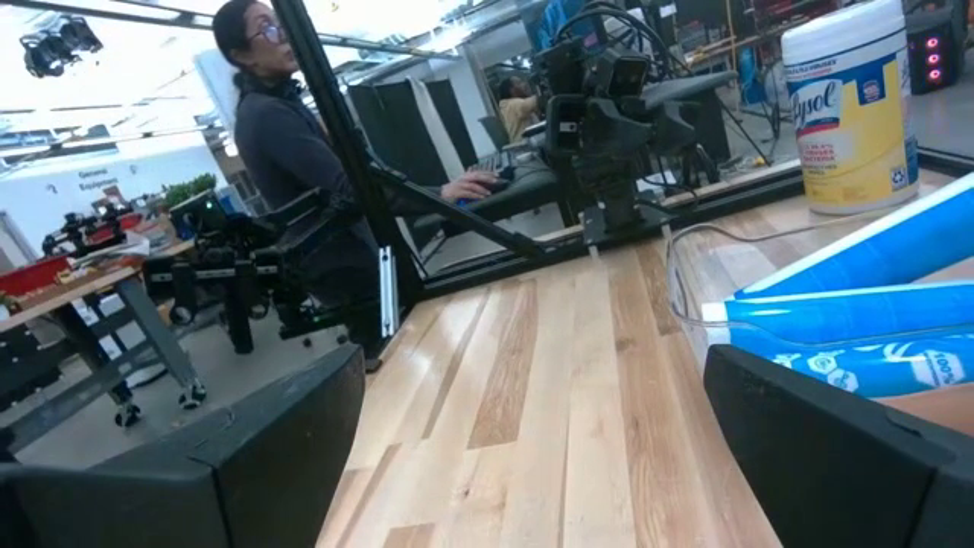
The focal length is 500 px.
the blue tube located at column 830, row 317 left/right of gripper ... right
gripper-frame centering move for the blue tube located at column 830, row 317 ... right: 208 mm, then down: 79 mm
